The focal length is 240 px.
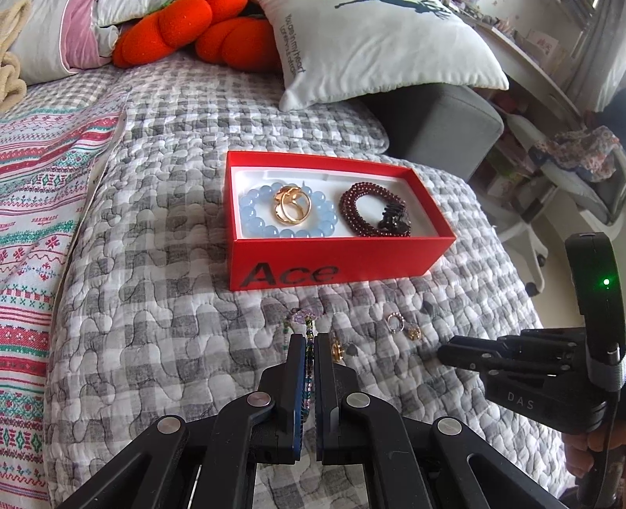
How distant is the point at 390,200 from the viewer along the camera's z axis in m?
0.26

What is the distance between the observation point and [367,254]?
0.21 metres

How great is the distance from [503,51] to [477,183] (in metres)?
0.77

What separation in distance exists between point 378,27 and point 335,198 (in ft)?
1.14

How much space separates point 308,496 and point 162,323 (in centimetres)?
14.7

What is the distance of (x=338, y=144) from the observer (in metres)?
0.42

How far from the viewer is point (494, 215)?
1054mm

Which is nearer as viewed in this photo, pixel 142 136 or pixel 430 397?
pixel 430 397

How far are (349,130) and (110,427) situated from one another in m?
0.49

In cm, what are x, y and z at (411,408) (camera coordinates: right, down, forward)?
(7.1, 10.7, 18.5)

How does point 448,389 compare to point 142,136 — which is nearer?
point 448,389

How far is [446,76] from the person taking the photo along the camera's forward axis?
35.9cm

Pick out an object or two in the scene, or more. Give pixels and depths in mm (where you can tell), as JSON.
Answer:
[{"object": "orange plush", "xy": [195, 35], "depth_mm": 452}, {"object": "dark red bead bracelet", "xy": [352, 211]}, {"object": "blue bead bracelet", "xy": [250, 213]}, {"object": "red Ace box", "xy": [426, 250], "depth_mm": 228}, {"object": "dark clip", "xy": [393, 219], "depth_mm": 220}]

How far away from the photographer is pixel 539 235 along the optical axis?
1.22 metres

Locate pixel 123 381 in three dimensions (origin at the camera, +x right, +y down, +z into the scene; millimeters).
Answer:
(-120, 75, 141)

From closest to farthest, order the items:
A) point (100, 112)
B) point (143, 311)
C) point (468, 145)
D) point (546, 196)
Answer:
point (143, 311) < point (100, 112) < point (468, 145) < point (546, 196)

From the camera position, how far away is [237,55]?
462 mm

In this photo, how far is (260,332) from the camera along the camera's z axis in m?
0.19
